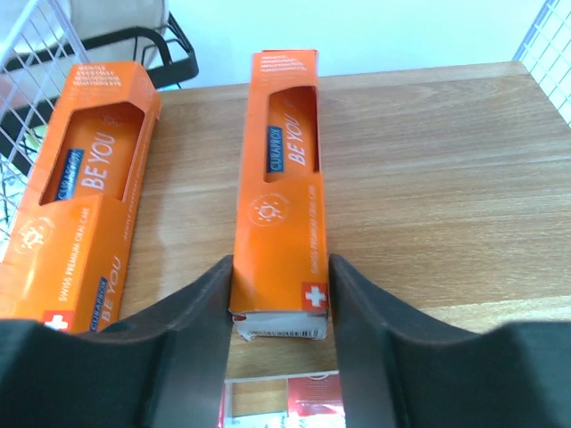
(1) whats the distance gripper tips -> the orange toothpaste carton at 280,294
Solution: 0.028 meters
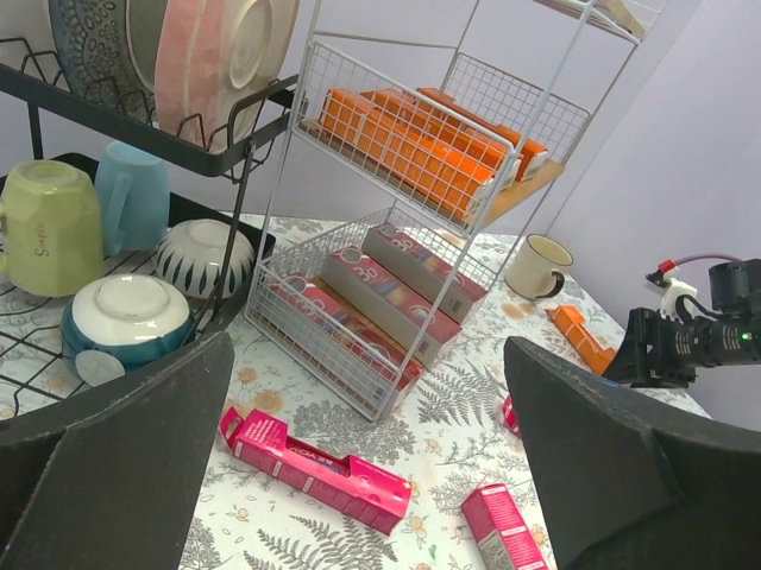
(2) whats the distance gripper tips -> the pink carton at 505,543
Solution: 0.342 meters
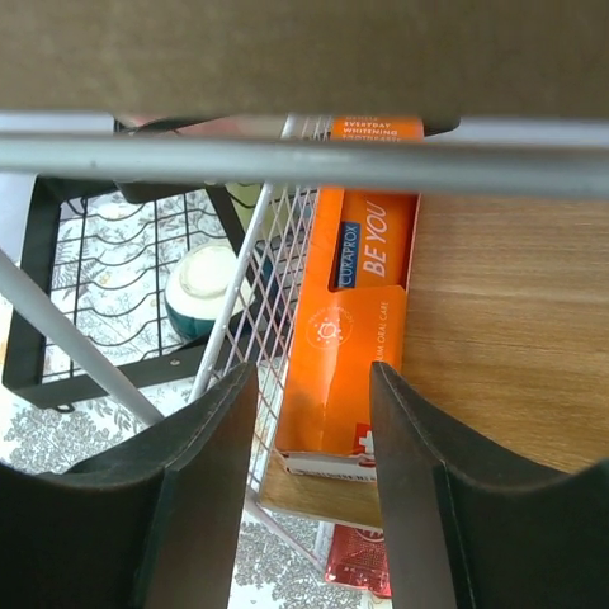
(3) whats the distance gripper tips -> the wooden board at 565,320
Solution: 0.108 meters
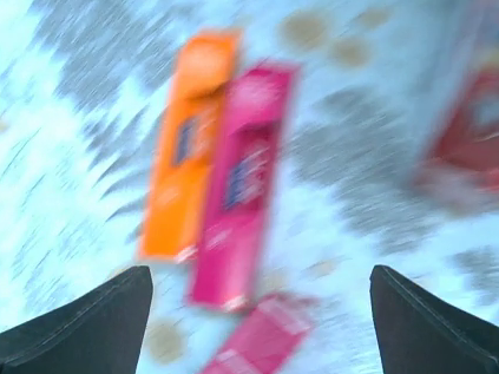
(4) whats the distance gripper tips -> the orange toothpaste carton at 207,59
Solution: 0.219 meters
